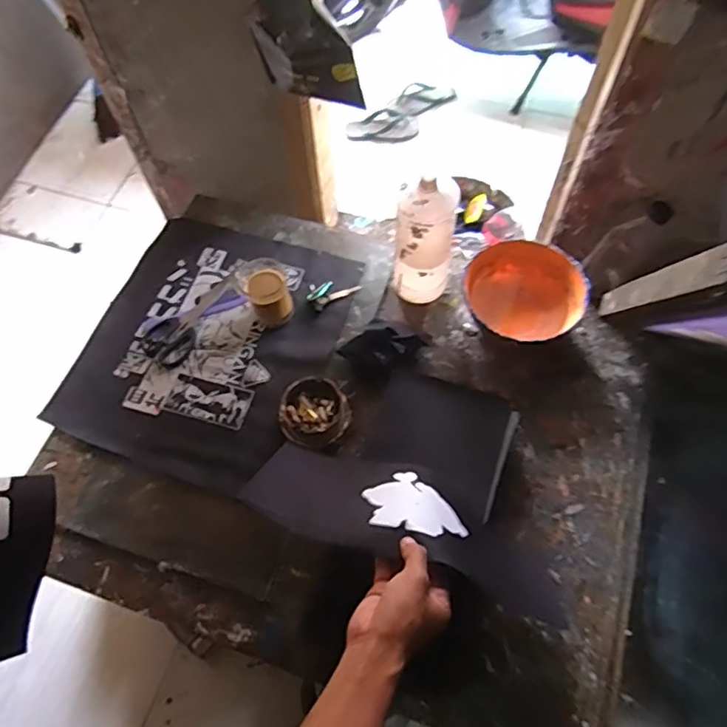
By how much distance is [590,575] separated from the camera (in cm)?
73.0

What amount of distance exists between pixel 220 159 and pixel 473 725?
0.94m

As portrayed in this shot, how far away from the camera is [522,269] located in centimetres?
88.2

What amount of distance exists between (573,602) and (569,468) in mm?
171

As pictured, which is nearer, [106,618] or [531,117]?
[106,618]

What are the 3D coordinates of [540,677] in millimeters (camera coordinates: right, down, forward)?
(208, 370, 689)

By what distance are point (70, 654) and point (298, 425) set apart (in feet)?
2.95

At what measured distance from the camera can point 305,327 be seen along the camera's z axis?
0.90 m

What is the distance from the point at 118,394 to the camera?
85.8 cm

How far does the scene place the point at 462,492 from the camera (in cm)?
73.3

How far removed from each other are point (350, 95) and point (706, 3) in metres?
0.40

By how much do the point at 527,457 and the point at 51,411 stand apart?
0.68 metres

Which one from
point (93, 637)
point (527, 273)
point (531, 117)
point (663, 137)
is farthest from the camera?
point (531, 117)

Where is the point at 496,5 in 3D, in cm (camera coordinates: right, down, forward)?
(42.3, -113.7, 186.2)

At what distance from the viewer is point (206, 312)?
913 millimetres

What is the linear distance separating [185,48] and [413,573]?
0.78 metres

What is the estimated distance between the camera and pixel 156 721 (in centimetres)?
119.4

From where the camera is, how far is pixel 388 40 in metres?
2.08

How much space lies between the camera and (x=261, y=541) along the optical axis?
29.57 inches

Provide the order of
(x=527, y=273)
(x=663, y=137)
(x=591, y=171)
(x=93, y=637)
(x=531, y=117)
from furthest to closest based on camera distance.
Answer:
(x=531, y=117) → (x=93, y=637) → (x=527, y=273) → (x=591, y=171) → (x=663, y=137)

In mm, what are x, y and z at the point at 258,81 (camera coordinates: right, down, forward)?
(-157, -419, 872)

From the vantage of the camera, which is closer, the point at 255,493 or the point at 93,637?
the point at 255,493

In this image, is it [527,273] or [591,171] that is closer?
[591,171]
